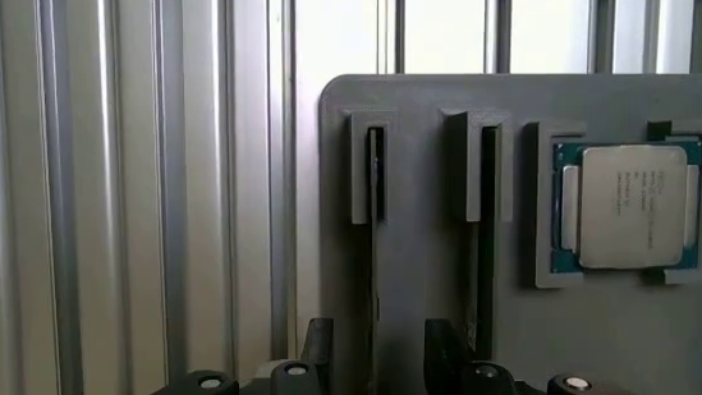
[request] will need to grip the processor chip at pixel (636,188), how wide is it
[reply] Around 4cm across.
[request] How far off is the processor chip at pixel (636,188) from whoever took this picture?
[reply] Approximately 17cm.
